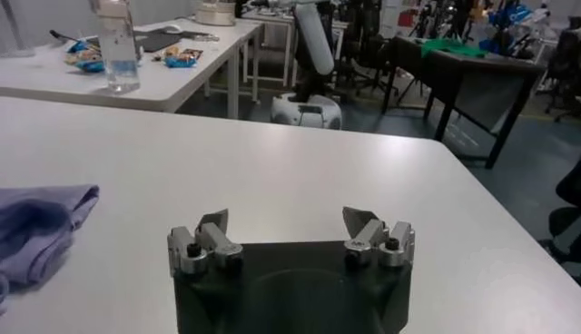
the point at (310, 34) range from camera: 2.04 m.
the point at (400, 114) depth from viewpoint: 3.21 m.
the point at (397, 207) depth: 0.40 m.
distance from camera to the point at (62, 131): 0.50 m.
